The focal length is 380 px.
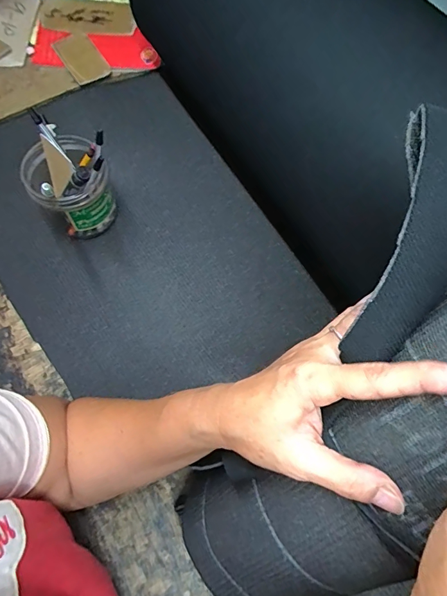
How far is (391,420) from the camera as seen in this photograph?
19.6cm

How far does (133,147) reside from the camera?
1.763 ft

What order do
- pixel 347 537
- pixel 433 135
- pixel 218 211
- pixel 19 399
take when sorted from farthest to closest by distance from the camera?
1. pixel 218 211
2. pixel 19 399
3. pixel 347 537
4. pixel 433 135

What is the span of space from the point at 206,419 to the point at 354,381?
9.7cm

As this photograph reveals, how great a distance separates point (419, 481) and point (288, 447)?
0.214 ft

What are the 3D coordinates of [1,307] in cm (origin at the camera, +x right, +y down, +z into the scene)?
(-26.7, 1.1, 45.7)

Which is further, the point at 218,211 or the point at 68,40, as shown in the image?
the point at 68,40

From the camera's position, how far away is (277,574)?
26.0 cm

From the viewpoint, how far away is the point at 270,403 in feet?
0.69

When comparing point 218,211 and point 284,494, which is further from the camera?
point 218,211

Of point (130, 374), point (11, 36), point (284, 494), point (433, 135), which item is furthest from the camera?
point (11, 36)

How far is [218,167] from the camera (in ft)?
1.76

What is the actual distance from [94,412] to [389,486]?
232 mm

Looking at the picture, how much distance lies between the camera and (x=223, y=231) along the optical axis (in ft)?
1.66

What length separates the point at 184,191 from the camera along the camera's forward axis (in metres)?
0.53

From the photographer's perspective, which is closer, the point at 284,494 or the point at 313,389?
the point at 313,389

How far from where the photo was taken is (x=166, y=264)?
484 mm

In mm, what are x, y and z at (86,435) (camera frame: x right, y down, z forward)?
(-111, 111, 308)

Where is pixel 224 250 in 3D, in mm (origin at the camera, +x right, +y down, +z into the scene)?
(1, -63, 496)

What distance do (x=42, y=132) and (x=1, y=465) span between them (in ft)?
1.10

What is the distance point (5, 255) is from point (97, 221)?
0.426 feet

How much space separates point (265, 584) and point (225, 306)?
0.909ft

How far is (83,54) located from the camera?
62.4cm
